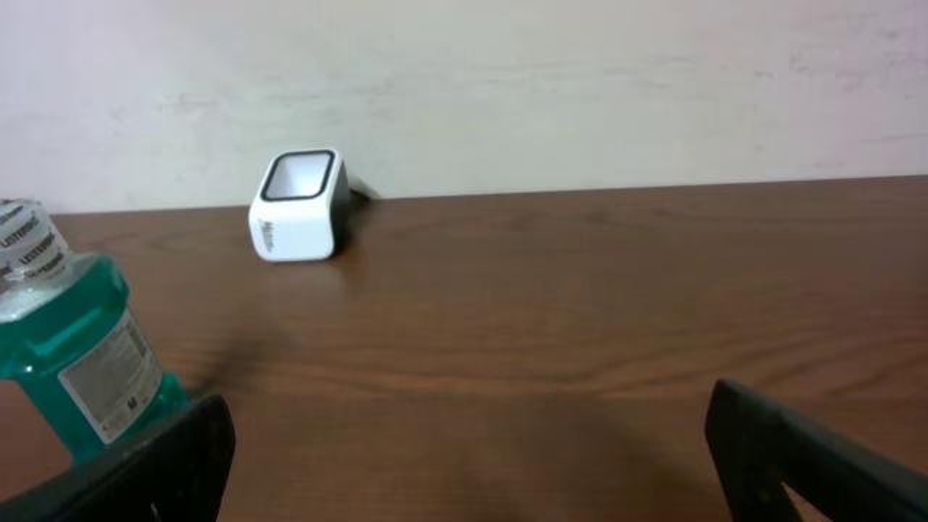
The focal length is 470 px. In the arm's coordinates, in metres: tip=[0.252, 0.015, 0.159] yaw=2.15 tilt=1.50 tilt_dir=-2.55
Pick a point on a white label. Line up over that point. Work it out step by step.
White label: pixel (110, 382)
Spot straight below the gripper: below the image
Offset right in the image ≈ -0.206 m
Offset up in the image ≈ 0.127 m
Image right, in the arm's axes = (cos(yaw), sin(yaw)) = (cos(2.15), sin(2.15)) = (-0.547, 0.837)
Image up, in the arm's axes = (-sin(yaw), cos(yaw)) = (-0.837, -0.547)
Move = offset right · image right + offset up · image up = -0.206 · (-0.547, 0.837) + 0.127 · (-0.837, -0.547) = (0.006, -0.242) m
New position = tip + move = (0.252, 0.015) + (0.006, -0.242) = (0.258, -0.227) m
Length of the move = √(0.006² + (-0.242)²) = 0.242 m
Lined up before moving (within 0.02 m)? 0.242 ≥ 0.02, so no
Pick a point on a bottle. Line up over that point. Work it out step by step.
Bottle: pixel (79, 360)
Spot straight below the gripper: below the image
Offset right in the image ≈ -0.208 m
Offset up in the image ≈ 0.119 m
Image right, in the arm's axes = (cos(yaw), sin(yaw)) = (cos(2.15), sin(2.15)) = (-0.547, 0.837)
Image up, in the arm's axes = (-sin(yaw), cos(yaw)) = (-0.837, -0.547)
Move = offset right · image right + offset up · image up = -0.208 · (-0.547, 0.837) + 0.119 · (-0.837, -0.547) = (0.014, -0.239) m
New position = tip + move = (0.252, 0.015) + (0.014, -0.239) = (0.266, -0.224) m
Length of the move = √(0.014² + (-0.239)²) = 0.239 m
Lined up before moving (within 0.02 m)? 0.239 ≥ 0.02, so no
